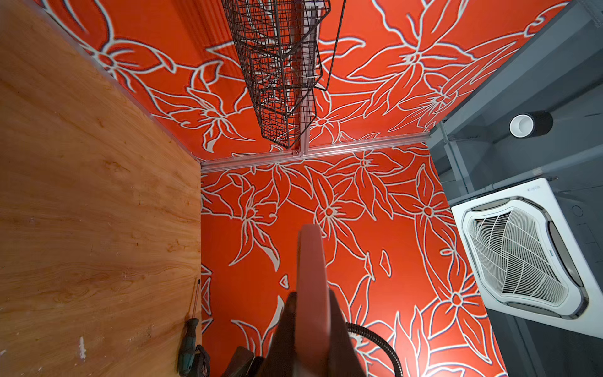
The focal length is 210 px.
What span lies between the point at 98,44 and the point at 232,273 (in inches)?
25.65

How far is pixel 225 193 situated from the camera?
0.823m

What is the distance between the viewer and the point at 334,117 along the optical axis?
68.9 centimetres

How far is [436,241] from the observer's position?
791 mm

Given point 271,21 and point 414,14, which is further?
point 414,14

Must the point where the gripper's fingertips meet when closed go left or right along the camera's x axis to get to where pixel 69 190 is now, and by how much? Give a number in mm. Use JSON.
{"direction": "left", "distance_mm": 335}

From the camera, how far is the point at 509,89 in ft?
6.340

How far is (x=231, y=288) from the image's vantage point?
727 mm

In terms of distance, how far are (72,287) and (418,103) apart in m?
0.878

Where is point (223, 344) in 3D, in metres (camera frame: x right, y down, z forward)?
(-0.267, 0.490, 0.680)

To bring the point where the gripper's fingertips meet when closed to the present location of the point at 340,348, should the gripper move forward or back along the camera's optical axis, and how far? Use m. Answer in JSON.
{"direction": "back", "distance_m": 0.029}

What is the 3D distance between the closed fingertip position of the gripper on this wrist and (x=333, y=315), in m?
0.021

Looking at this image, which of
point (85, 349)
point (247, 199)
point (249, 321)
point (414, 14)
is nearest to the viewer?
point (85, 349)

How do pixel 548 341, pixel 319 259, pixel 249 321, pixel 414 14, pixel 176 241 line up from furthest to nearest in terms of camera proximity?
1. pixel 548 341
2. pixel 249 321
3. pixel 176 241
4. pixel 414 14
5. pixel 319 259

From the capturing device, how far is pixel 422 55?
508 millimetres

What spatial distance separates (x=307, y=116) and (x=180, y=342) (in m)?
0.637

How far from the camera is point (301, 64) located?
0.460 meters

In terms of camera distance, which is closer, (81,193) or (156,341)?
(81,193)

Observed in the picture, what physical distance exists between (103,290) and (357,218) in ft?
2.306

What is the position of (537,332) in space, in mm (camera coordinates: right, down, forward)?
(2234, 1370, 2045)

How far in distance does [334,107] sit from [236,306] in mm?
687

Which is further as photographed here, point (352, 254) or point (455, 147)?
point (455, 147)

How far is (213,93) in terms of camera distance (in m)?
0.519

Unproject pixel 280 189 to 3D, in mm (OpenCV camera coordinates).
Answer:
(-101, 29, 835)

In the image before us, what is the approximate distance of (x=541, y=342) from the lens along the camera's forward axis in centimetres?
202.2

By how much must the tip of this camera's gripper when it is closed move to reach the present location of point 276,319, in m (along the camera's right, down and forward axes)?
(-0.099, 0.381, 0.610)

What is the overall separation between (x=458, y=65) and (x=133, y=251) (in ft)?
2.792
